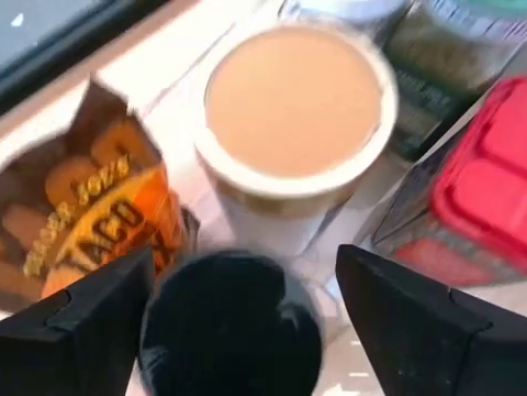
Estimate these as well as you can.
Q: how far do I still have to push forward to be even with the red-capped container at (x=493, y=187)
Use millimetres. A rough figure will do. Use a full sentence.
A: Ignoring sideways offset, the red-capped container at (x=493, y=187) is ahead of the fingertips along the gripper's pointing direction by 14 millimeters.
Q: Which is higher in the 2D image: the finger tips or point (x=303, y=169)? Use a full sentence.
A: Point (x=303, y=169) is higher in the 2D image.
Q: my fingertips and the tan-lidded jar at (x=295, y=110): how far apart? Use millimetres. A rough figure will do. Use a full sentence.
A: The Euclidean distance from the gripper fingertips to the tan-lidded jar at (x=295, y=110) is 47 millimeters.
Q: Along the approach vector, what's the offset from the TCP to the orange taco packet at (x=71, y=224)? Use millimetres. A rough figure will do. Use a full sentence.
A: Only counting the approach direction, the orange taco packet at (x=71, y=224) is forward of the fingertip plane by 13 millimeters.
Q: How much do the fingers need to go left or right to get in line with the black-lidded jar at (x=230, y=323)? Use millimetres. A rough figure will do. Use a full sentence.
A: Compared with the fingertips, the black-lidded jar at (x=230, y=323) sits off to the side by 7 millimeters to the left.
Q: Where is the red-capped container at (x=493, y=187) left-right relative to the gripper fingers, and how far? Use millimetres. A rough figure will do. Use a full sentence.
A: To line the gripper up with the red-capped container at (x=493, y=187), it needs to move 81 millimeters to the right.
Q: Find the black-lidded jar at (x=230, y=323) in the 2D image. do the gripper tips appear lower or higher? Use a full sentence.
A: The gripper tips are higher in the 2D image.
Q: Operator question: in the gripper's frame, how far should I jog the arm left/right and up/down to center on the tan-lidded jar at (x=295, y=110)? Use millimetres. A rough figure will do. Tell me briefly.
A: It's 13 millimeters to the right and 45 millimeters up.
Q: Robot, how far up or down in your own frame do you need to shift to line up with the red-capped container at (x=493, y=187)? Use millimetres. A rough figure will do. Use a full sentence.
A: In the end effector's frame, the red-capped container at (x=493, y=187)'s up/down displacement from the approach line is 20 millimeters up.
